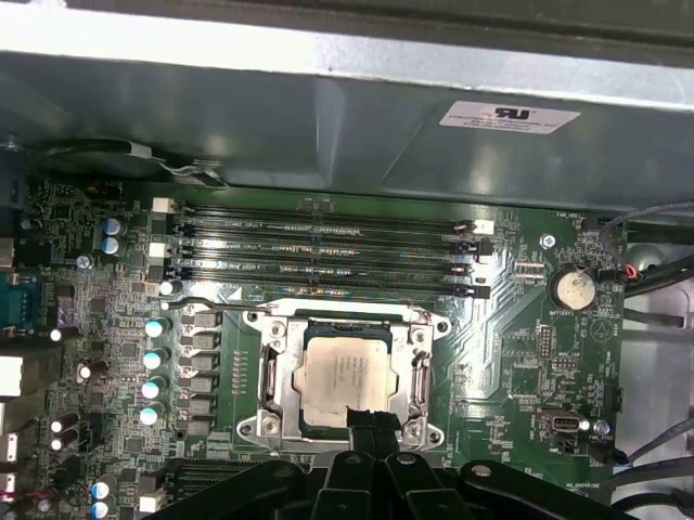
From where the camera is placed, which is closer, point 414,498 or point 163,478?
point 414,498

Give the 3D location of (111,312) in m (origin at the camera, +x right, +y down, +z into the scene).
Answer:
(-0.115, 0.023, 0.210)

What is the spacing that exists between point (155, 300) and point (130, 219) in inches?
1.66

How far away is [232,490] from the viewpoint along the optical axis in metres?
0.097

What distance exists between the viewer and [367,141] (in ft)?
0.440

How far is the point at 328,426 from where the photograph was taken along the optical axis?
0.688 feet

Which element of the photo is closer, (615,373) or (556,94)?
(556,94)

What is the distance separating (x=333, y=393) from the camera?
0.683ft

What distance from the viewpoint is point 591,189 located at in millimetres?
176

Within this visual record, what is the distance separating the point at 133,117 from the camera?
0.443 feet

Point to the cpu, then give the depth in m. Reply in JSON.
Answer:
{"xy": [342, 374], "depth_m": 0.208}

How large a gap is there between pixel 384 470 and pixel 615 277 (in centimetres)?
17.4

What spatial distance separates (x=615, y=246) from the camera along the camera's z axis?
0.225 m

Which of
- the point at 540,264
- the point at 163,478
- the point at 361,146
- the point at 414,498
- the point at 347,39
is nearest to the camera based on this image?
the point at 347,39

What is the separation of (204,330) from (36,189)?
108 mm

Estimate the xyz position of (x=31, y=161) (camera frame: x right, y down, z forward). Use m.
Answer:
(-0.112, -0.037, 0.152)

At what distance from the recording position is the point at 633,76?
0.068m

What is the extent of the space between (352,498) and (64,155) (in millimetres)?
149
